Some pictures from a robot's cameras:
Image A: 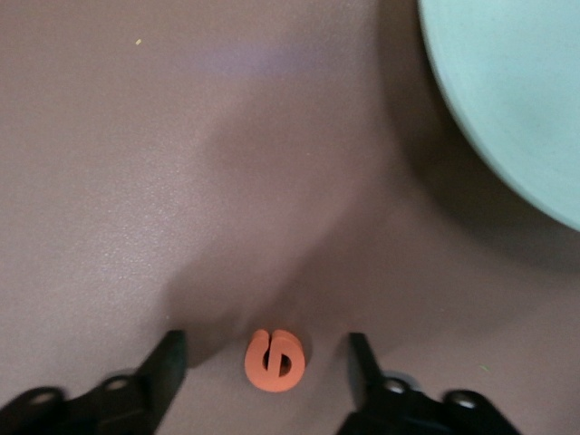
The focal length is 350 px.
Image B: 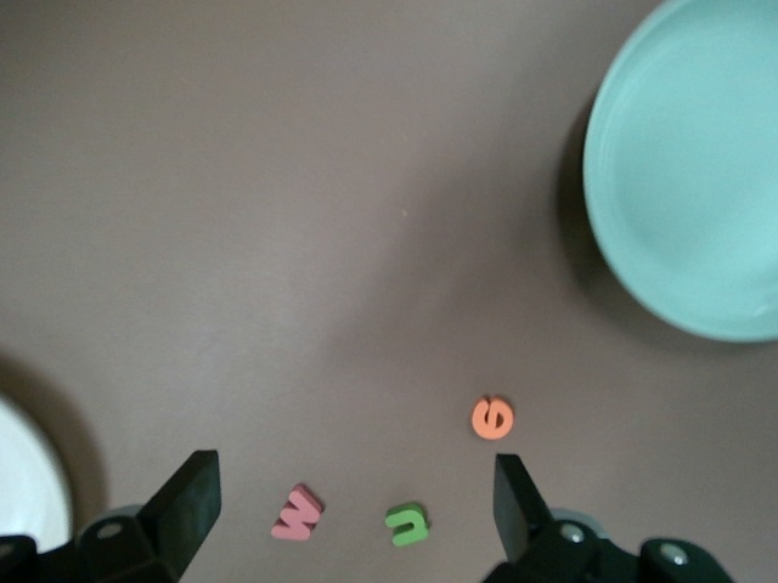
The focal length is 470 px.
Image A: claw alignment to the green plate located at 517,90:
right: 9.6 centimeters and up: 11.2 centimeters
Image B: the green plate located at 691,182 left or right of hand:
right
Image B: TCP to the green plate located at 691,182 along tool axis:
12.3 centimeters
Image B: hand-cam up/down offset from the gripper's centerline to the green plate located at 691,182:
up: 11.1 centimeters
